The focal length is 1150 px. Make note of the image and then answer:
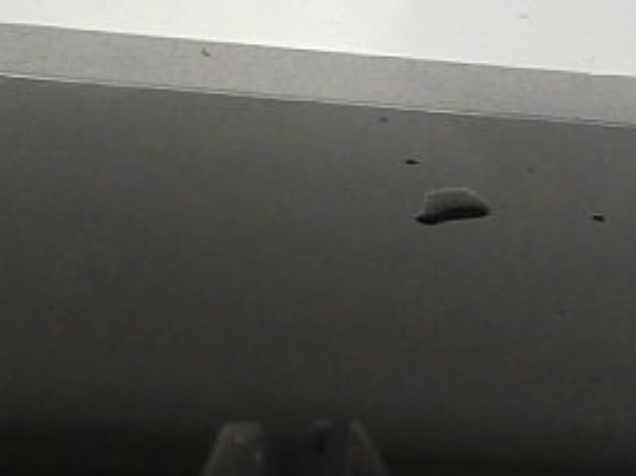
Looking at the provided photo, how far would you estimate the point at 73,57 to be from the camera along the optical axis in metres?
0.51

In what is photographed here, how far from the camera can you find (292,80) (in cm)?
51.4

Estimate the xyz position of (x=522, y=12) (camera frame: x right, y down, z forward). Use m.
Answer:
(0.100, -0.111, 0.565)

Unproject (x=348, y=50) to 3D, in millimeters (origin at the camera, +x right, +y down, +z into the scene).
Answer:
(15, -93, 567)

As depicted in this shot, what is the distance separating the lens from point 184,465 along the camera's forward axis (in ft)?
0.85

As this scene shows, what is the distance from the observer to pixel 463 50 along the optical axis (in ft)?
1.88

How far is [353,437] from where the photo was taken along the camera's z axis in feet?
0.36

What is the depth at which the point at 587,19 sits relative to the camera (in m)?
0.57

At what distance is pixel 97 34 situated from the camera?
21.55 inches

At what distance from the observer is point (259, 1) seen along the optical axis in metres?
0.55

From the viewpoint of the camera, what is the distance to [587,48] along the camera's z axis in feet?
1.89
